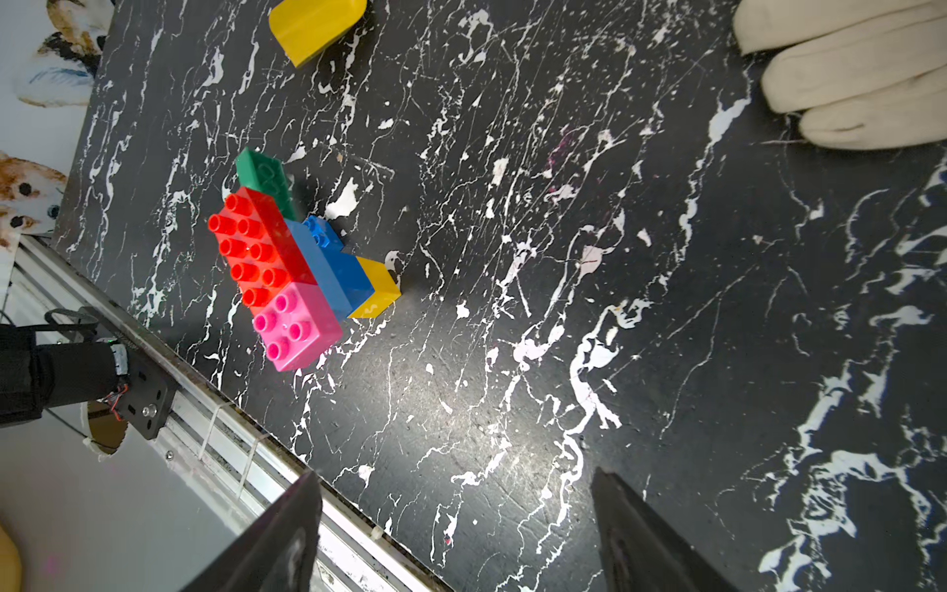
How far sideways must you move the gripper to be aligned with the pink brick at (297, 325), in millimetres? 84 millimetres left
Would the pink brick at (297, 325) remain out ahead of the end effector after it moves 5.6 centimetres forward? Yes
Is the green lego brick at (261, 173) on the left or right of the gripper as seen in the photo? Left
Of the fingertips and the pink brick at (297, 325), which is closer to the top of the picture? The pink brick at (297, 325)
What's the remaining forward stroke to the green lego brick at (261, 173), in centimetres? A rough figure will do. 23 centimetres
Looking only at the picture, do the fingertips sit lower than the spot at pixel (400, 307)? Yes
